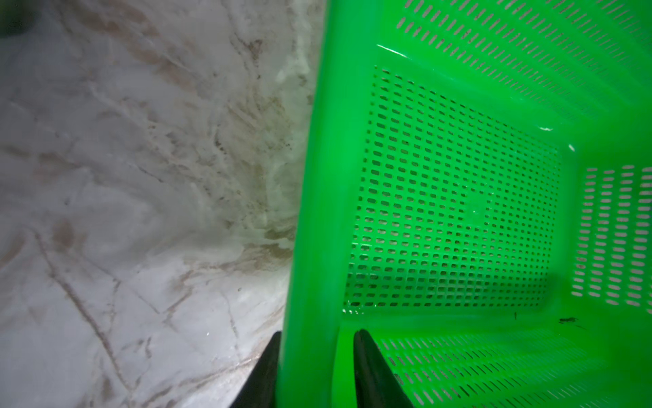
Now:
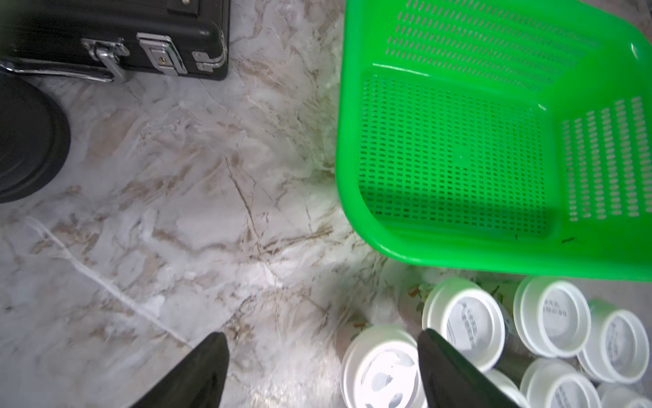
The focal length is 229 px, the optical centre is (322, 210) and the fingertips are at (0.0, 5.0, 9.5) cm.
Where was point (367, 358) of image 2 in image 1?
out of view
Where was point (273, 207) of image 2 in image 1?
[161, 327]
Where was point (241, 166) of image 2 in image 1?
[80, 250]
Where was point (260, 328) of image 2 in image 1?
out of view
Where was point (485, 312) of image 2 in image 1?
out of view
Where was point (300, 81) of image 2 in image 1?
[221, 60]
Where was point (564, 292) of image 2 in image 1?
out of view
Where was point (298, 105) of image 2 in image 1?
[217, 114]
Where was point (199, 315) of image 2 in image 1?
out of view
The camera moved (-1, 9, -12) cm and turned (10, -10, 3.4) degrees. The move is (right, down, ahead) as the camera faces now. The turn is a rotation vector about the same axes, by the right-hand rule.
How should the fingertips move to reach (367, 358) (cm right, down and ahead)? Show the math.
Match in image 1: out of view, so can't triangulate
Estimated depth ~ 17.2 cm
Right of the camera ~ 3.4 cm
Down from the camera ~ 10.4 cm
From the fingertips = (right, down, depth) - fingertips = (3.4, 10.4, 17.2) - (0.0, 5.0, 9.5) = (3.4, 5.4, 7.7) cm
Between the fingers? no
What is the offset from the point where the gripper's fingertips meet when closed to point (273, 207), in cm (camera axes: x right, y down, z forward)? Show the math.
Match in image 1: (161, 327)
Lens distortion: small
With the camera's turn undone = (161, 327) rotated by (-10, 10, -3.4) degrees = (209, 376)
Disparity in y = 376 - 207 = 169 px
Pixels from centre = 376 - 210 = 166 px
Depth = (focal length * move down - pixels from centre * move ahead) / disparity = (229 * 9 - 166 * (-12)) / 169 = (2061 - (-1992)) / 169 = 4053 / 169 = 24.0 cm
Right of the camera = (x - centre x) * depth / focal length = (273 - 322) * 24.0 / 229 = -5.1 cm
Down from the camera = (y - centre y) * depth / focal length = (207 - 210) * 24.0 / 229 = -0.3 cm
From the fingertips = (right, down, depth) - fingertips = (-5.1, -0.3, 24.0) - (0.0, 5.0, 9.5) = (-5.1, -5.3, 14.5) cm
Between the fingers? no
